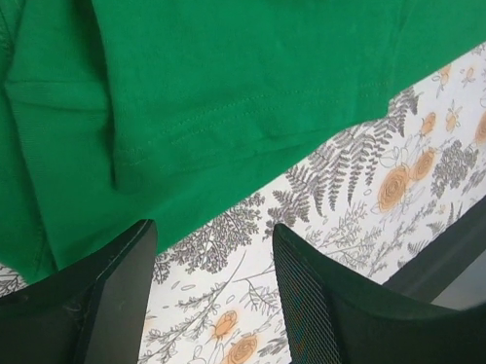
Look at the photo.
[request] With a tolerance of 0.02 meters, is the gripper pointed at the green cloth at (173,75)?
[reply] No.
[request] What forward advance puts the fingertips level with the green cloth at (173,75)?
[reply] Roughly 0.038 meters.
